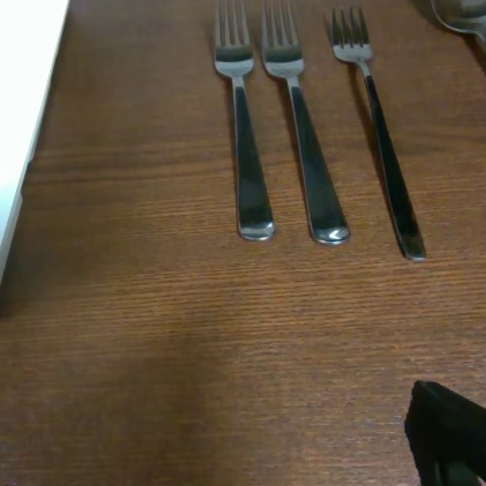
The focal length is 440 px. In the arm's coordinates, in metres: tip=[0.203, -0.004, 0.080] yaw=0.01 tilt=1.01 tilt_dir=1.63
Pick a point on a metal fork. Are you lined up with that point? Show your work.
Metal fork: at (234, 60)
Spot straight below the gripper: (212, 456)
Error right in the picture ≈ 0.018 m
Error up in the picture ≈ 0.243 m
Picture right, in the arm's axes = (cos(yaw), sin(yaw)) = (cos(0.01), sin(0.01)) = (1.000, 0.010)
Picture up, in the arm's axes = (-sin(yaw), cos(yaw)) = (-0.010, 1.000)
Move = error right × picture right + error up × picture up = 0.018 × (1.000, 0.010) + 0.243 × (-0.010, 1.000) = (0.016, 0.243) m
New position = tip + move = (0.203, -0.004) + (0.016, 0.243) = (0.219, 0.239) m
Length of the move = √(0.016² + 0.243²) = 0.244 m
Lined up (within 0.02 m)? 0.244 ≥ 0.02, so no
